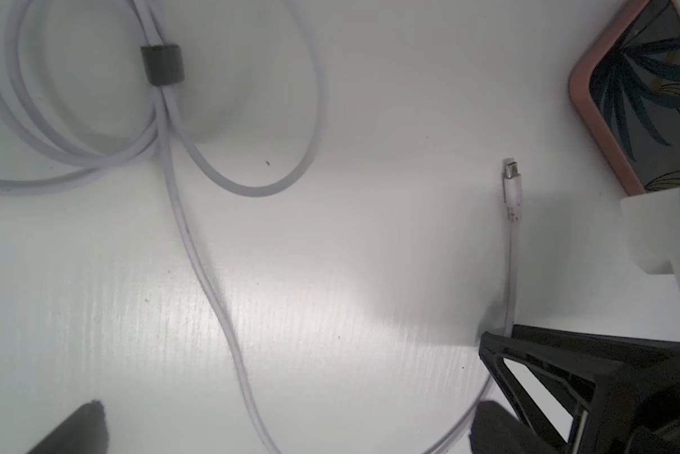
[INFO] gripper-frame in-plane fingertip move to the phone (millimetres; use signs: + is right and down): (+207, -41)
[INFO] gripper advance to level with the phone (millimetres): 159
